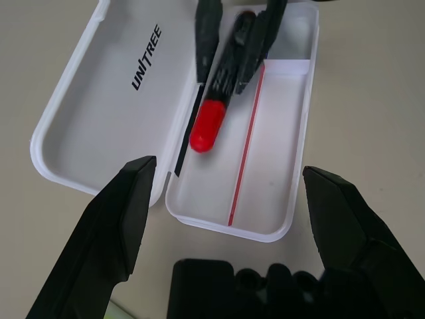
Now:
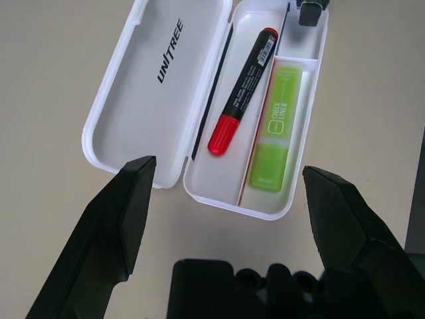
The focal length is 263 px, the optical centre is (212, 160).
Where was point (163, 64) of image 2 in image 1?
[138, 70]
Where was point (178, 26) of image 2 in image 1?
[156, 32]
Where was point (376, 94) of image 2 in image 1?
[380, 92]
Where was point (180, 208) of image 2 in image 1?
[164, 232]
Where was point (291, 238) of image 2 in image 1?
[295, 263]
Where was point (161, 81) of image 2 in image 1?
[137, 88]
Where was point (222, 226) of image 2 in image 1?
[212, 252]
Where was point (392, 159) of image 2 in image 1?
[407, 162]
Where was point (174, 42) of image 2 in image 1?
[151, 48]
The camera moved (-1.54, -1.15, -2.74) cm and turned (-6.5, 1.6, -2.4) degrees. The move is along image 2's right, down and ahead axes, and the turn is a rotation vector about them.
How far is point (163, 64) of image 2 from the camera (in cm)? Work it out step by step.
In image 1: (138, 70)
Lens distortion: small
Without the rotation = (138, 70) rotated by (6.5, -1.6, 2.4) degrees = (131, 31)
Disparity in y = 31 - 64 = -33 px
Pixels from centre = 31 - 160 = -129 px
Depth = (focal length * move down - pixels from centre * move ahead) / disparity = (263 * (-1.15) - (-129) * (-2.74)) / (-33) = (-302.45 - 353.46) / (-33) = -655.91 / (-33) = 19.9 cm
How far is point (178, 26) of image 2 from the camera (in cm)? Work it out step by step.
In image 1: (156, 32)
Lens distortion: small
Without the rotation = (156, 32) rotated by (6.5, -1.6, 2.4) degrees = (151, -11)
Disparity in y = -11 - 26 = -37 px
Pixels from centre = -11 - 160 = -171 px
Depth = (focal length * move down - pixels from centre * move ahead) / disparity = (263 * (-1.15) - (-171) * (-2.74)) / (-37) = (-302.45 - 468.54) / (-37) = -770.99 / (-37) = 20.8 cm
